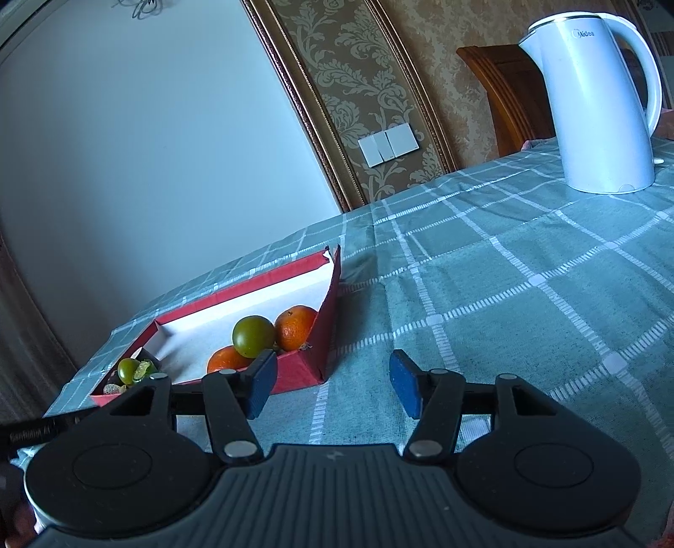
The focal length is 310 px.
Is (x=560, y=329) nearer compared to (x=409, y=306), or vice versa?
(x=560, y=329)

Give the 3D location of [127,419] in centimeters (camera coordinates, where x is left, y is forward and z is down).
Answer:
(4.9, 5.8, 3.3)

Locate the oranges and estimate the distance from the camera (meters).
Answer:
(295, 327), 0.248 meters

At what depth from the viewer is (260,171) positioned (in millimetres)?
885

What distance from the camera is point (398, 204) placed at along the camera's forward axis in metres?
0.562

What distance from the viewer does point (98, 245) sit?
851mm

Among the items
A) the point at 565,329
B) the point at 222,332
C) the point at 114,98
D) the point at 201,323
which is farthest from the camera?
the point at 114,98

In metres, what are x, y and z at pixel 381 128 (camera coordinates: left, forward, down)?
(-0.135, 0.835, -0.445)

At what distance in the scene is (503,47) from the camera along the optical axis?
2.664 feet

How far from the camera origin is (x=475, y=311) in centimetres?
21.5

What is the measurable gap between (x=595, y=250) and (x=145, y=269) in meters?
1.104

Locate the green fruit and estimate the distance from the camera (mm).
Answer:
(254, 336), 236 mm

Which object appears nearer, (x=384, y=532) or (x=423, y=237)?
(x=384, y=532)

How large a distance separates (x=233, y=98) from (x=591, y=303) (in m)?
0.974

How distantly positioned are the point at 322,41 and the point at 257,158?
411 mm

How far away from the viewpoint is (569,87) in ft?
0.776

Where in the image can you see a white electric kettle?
(597, 106)

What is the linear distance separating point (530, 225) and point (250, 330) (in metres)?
0.295

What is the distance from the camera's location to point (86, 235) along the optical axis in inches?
32.73

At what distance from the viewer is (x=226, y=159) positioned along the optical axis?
2.809 ft
